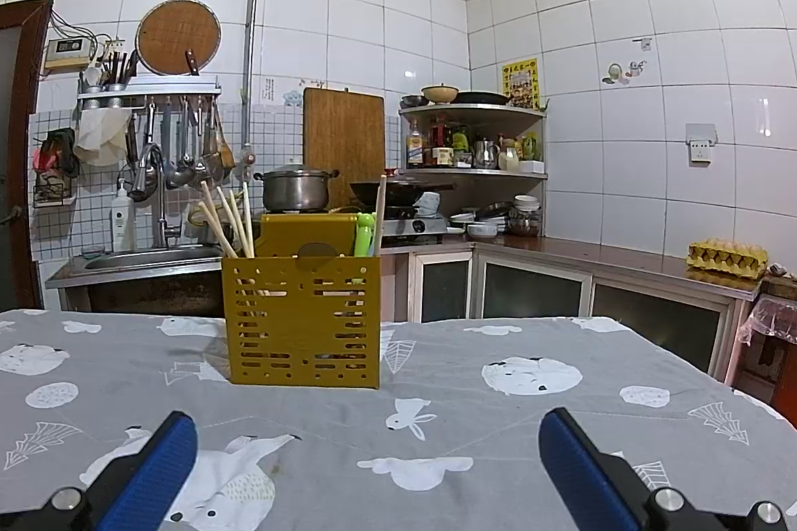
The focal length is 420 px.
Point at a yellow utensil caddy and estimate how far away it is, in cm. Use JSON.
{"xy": [301, 319], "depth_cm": 39.3}
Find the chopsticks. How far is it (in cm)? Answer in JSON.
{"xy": [240, 230], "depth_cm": 43.9}
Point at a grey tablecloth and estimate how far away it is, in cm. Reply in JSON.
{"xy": [336, 522], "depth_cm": 22.0}
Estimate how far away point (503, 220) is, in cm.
201.0
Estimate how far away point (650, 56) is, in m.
1.29
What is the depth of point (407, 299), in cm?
154.6
